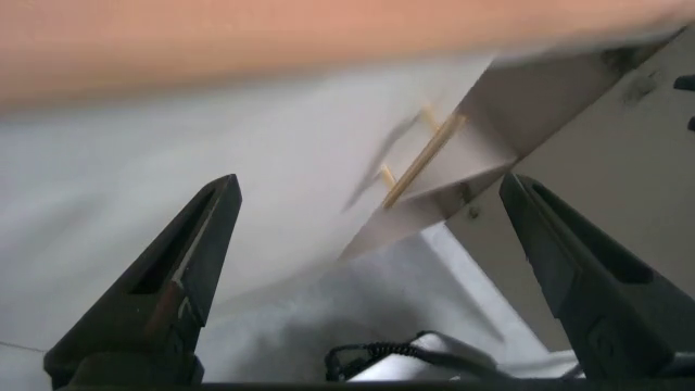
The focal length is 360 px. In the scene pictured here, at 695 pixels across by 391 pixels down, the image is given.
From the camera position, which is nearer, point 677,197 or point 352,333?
point 677,197

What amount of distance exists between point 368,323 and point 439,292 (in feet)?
0.746

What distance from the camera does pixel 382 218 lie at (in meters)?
0.862

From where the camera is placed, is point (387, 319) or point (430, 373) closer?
point (430, 373)

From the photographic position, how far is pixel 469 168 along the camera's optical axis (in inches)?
25.58

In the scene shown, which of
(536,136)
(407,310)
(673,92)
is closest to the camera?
(673,92)

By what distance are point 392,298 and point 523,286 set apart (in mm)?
310

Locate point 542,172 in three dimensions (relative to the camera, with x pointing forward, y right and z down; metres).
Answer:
(0.659, 0.366, -0.050)

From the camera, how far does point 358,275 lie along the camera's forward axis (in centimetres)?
90.5

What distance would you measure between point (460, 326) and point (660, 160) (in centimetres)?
60.7

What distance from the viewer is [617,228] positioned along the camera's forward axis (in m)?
0.589

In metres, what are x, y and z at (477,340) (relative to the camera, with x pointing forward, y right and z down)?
(0.947, 0.351, 0.380)

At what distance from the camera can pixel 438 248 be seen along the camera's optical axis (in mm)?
1015

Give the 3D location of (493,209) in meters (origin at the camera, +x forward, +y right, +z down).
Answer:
(0.782, 0.325, 0.023)

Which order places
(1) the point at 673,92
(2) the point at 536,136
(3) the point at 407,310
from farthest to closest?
1. (3) the point at 407,310
2. (2) the point at 536,136
3. (1) the point at 673,92

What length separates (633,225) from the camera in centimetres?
56.6

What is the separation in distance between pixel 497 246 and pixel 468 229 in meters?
0.079

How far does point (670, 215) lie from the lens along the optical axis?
52.0 cm

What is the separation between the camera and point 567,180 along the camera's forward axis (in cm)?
62.5

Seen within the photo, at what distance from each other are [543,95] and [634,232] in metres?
0.271

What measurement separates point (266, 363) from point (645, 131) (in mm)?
788

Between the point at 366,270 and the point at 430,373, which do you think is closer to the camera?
the point at 430,373

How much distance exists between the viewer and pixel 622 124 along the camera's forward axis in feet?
1.734
